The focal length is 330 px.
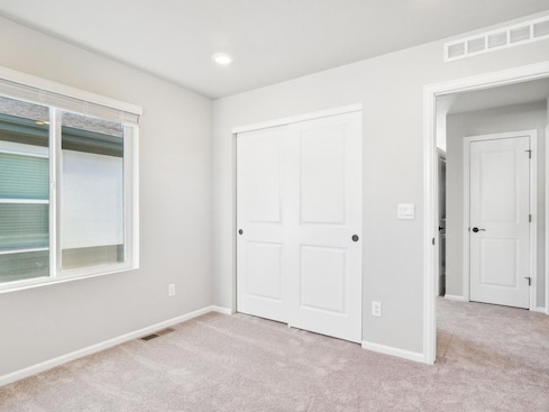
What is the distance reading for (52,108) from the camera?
2610 mm

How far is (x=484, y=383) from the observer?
213 cm

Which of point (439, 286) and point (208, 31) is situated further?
point (439, 286)

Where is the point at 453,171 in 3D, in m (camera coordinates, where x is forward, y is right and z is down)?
(4.39, 2.43, -0.47)

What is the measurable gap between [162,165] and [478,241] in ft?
13.0

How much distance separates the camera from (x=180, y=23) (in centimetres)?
233

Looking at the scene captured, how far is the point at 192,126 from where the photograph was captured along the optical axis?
12.1ft

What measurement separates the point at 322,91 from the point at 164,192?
6.01 ft

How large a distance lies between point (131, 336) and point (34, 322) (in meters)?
0.82

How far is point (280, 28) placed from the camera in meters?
2.38

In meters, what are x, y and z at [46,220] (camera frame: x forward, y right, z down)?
(2.59, -1.72, 0.11)

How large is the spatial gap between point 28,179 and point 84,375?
148 centimetres

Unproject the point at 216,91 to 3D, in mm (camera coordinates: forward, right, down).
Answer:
(3643, -621, -1233)

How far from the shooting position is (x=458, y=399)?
6.43 ft

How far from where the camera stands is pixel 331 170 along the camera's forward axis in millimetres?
3050

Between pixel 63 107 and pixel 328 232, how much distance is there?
7.80 ft

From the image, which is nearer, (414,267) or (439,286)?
(414,267)

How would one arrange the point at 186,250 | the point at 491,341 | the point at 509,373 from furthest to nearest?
1. the point at 186,250
2. the point at 491,341
3. the point at 509,373

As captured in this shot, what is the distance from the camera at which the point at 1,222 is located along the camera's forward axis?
92.6 inches

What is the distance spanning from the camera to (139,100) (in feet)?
10.4

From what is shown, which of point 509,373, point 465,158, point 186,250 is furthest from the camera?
point 465,158

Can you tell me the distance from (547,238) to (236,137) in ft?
12.3

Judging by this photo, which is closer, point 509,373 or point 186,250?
point 509,373
